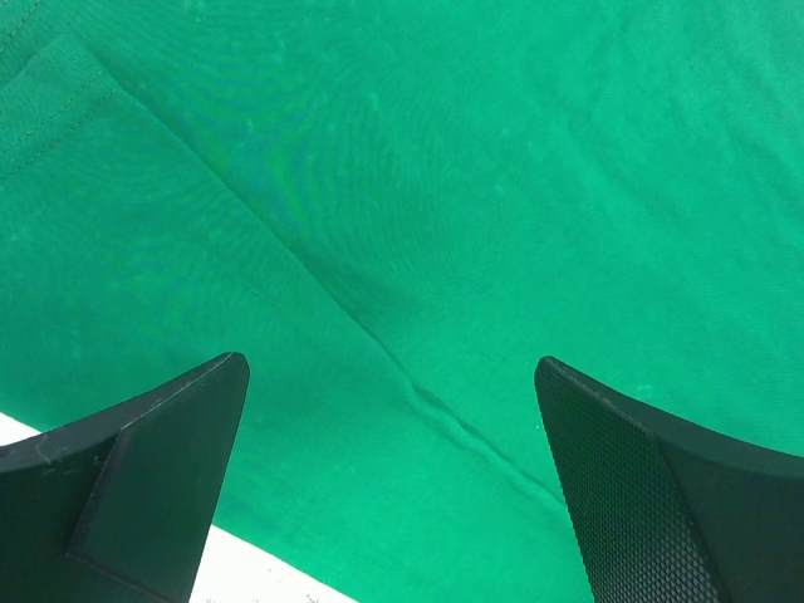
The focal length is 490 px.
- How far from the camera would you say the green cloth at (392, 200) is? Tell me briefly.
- The green cloth at (392, 200) sits about 19.2 cm away.
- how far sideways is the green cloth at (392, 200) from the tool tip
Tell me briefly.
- Probably 0.1 cm right.
